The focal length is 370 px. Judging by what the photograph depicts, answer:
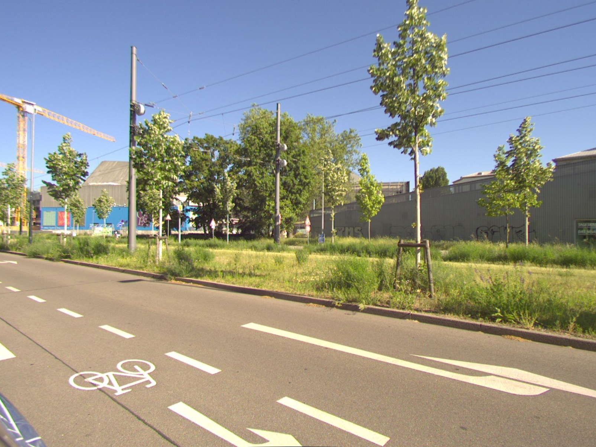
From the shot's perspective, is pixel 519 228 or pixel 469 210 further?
pixel 469 210

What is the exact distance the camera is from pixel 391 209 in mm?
42090

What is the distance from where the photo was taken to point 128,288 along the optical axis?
365 inches

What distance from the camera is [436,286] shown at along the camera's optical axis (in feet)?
23.3

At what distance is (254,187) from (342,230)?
526 inches

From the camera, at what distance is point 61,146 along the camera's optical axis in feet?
65.6

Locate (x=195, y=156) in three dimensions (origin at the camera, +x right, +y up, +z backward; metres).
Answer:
(-14.77, 9.40, -53.60)

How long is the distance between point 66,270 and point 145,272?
3.87 m

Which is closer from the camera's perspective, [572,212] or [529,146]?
[529,146]

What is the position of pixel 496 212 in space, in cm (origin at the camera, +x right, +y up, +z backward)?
(1515, 84, -2838)

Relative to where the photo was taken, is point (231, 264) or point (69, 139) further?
point (69, 139)

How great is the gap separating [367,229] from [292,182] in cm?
1097

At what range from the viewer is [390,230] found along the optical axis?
41973 mm

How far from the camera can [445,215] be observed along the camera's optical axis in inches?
1483

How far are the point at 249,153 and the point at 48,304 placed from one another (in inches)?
1715

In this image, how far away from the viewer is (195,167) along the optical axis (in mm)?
55991

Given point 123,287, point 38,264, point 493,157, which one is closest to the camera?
point 123,287

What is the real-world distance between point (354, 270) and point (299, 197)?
133ft

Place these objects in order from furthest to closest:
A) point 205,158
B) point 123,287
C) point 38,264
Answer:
point 205,158, point 38,264, point 123,287

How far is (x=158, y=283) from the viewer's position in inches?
400

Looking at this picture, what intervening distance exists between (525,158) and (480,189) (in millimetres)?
21702

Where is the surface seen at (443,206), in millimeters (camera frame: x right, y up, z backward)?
(14824, 1734, -37946)

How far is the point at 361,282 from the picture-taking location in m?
7.56
